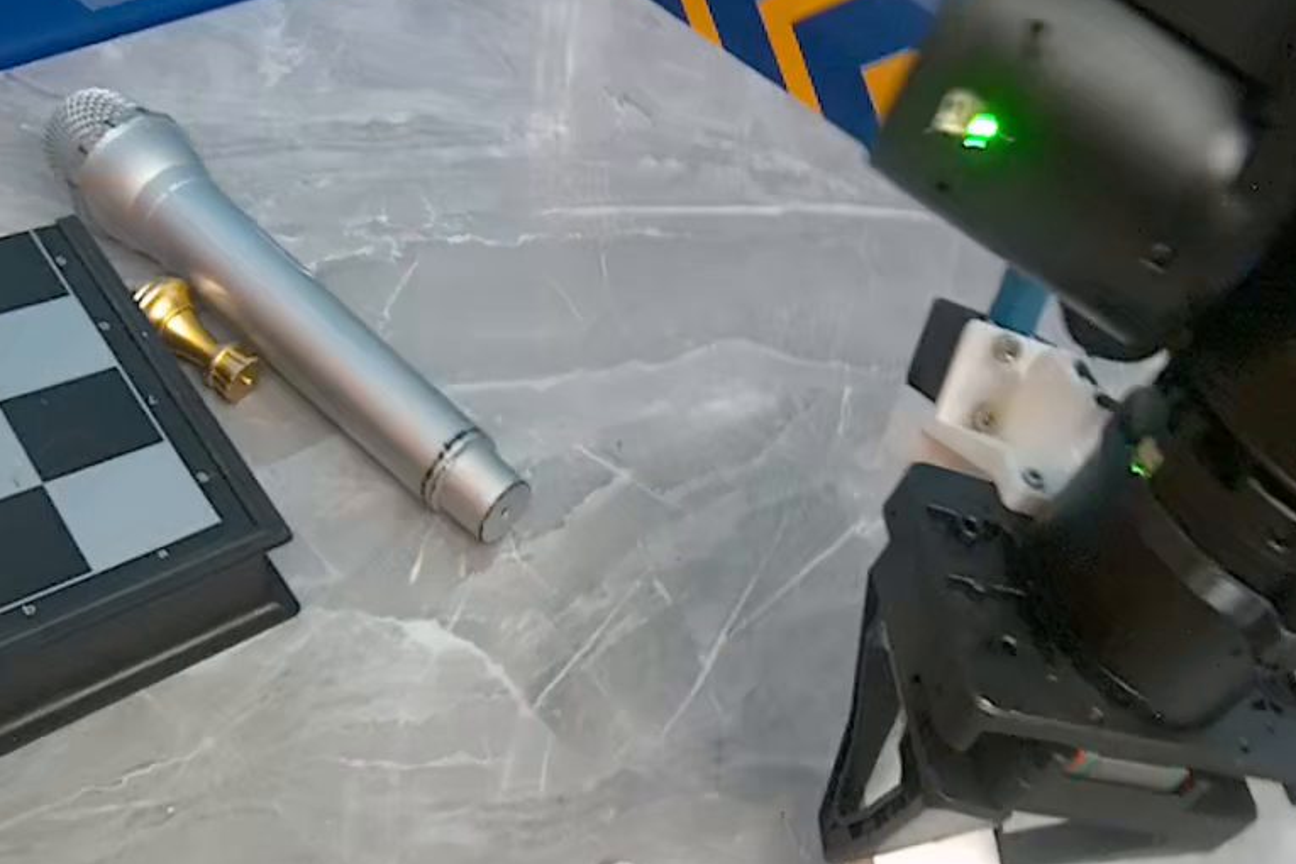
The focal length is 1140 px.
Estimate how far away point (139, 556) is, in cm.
33.0
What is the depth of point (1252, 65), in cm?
16.9
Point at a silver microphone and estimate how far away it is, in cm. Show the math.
Location: (127, 161)
Edge pixels: (62, 103), (497, 538)
Size in the image = sqrt((497 - 62)^2 + (538 - 103)^2) = 615 px
Actual size: about 23.2 cm
Distance = focal length * actual size / size in the image = 1140 * 23.2 / 615 = 43.0 cm
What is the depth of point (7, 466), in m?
0.34
